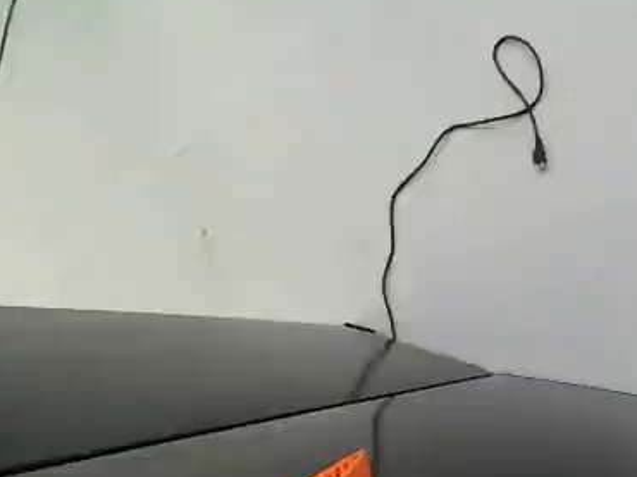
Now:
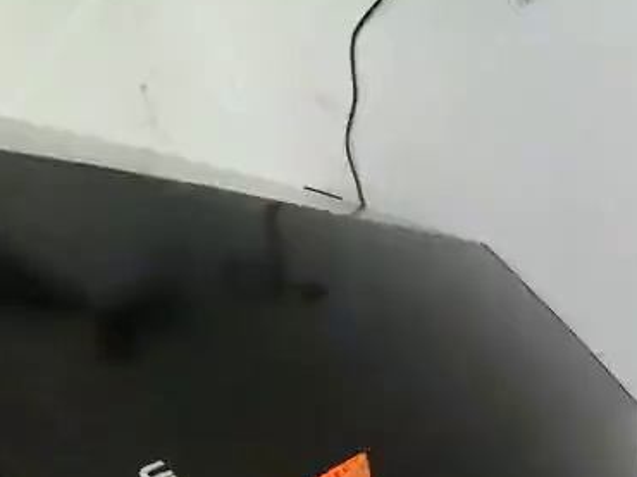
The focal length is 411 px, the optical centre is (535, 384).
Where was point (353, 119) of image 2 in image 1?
[390, 266]
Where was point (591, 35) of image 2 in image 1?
[600, 201]
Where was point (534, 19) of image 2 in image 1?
[553, 182]
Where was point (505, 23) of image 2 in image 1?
[527, 186]
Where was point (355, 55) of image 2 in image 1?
[393, 214]
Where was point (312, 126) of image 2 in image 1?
[352, 271]
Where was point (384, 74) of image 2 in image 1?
[418, 230]
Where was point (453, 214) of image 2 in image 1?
[476, 348]
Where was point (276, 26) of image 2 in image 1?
[325, 189]
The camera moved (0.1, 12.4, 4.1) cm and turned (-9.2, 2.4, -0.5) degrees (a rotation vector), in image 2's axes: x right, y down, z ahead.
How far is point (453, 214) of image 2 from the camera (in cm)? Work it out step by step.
Match in image 1: (476, 348)
Lens distortion: small
Without the rotation = (476, 348) rotated by (9.2, -2.4, 0.5) degrees = (457, 279)
Parallax in y = 279 - 214 = 65 px
Pixels from centre = 279 - 384 = -105 px
Depth = (focal length × move down - pixels from centre × move ahead) / parallax = (411 × 12.4 - (-105) × 4.1) / 65 = (5096.4 - (-430.5)) / 65 = 5526.9 / 65 = 85.0 cm
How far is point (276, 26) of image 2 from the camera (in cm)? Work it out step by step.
Match in image 1: (325, 189)
Lens distortion: too large to triangulate
Depth by eye ≈ 84.0 cm
